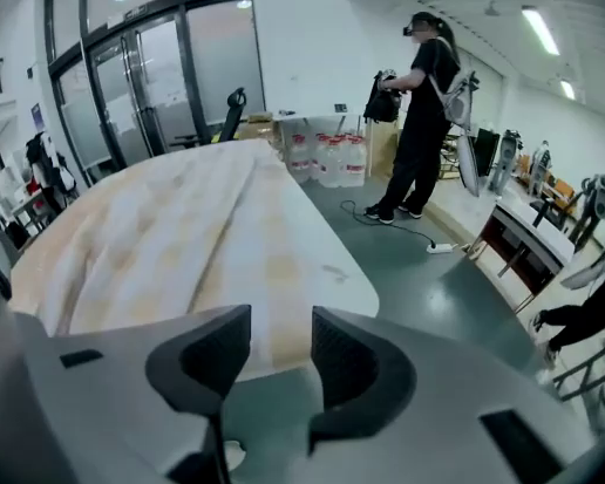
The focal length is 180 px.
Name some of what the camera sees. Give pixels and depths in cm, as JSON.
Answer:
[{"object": "distant standing person", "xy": [425, 118], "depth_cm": 89.7}]

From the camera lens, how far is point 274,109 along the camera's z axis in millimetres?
1934

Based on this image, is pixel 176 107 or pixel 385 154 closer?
pixel 176 107

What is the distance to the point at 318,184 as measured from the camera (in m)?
1.998

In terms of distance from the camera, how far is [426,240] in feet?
4.154

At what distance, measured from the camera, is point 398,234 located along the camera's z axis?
4.401 feet

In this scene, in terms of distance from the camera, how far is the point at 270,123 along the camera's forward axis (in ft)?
5.832

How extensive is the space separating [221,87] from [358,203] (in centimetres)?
246.1

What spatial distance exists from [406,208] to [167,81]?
138.62 inches

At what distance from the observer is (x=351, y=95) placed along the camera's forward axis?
77.41 inches

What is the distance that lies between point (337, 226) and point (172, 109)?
9.571ft

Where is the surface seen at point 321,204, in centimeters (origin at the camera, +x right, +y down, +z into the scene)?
(19.1, -36.2, 169.8)

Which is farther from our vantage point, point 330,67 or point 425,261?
point 330,67

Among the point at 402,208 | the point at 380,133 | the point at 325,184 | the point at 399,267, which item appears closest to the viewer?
the point at 399,267

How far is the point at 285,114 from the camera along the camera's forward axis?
1818mm

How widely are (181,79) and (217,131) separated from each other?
3.270ft

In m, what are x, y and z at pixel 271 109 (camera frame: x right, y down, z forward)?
(-0.377, -1.730, 1.927)

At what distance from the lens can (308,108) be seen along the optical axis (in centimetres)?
199.0
